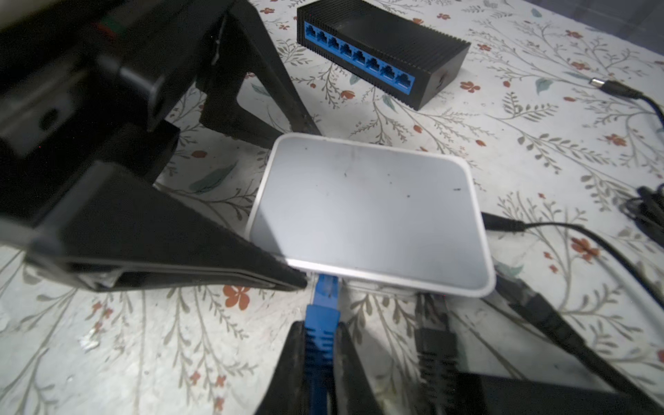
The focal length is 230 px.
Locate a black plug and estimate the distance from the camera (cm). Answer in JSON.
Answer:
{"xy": [431, 323], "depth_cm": 9.3}

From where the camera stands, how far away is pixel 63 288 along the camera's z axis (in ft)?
0.346

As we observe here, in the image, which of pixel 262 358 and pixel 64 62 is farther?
pixel 262 358

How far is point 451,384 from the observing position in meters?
0.081

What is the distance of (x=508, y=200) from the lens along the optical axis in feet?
0.463

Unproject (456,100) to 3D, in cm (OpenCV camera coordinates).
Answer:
(11.4, -7.9, 19.5)

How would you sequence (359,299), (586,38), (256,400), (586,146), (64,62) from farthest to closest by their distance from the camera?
(586,38)
(586,146)
(359,299)
(256,400)
(64,62)

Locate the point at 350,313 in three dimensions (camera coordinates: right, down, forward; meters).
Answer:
(0.014, 0.047, 0.105)

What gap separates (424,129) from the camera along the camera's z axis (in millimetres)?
174

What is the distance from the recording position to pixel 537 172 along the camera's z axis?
0.154 m

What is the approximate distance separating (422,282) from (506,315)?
0.052 meters

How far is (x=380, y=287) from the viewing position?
0.365 feet

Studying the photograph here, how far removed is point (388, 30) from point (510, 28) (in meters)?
0.187

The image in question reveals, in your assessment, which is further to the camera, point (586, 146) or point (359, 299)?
point (586, 146)

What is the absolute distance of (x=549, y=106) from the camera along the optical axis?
0.634 feet

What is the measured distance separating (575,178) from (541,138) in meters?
0.036

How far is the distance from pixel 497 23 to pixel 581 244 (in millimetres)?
279

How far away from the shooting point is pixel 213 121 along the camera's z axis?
14.0 centimetres
